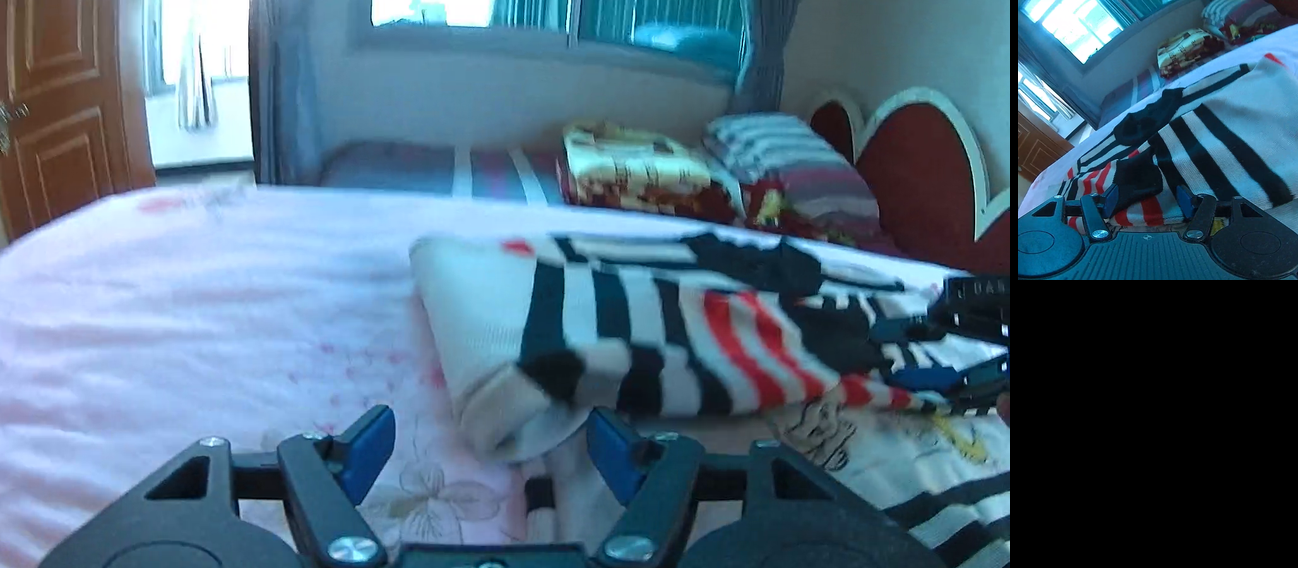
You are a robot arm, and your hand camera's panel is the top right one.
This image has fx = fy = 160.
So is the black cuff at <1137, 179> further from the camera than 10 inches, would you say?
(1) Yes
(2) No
2
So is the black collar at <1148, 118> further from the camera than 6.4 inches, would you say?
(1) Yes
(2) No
1
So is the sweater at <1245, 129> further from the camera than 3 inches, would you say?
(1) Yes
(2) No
1
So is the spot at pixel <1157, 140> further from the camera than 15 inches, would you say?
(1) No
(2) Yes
1
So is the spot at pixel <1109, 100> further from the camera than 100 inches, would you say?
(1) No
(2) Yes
1
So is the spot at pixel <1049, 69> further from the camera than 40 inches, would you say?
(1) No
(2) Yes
2
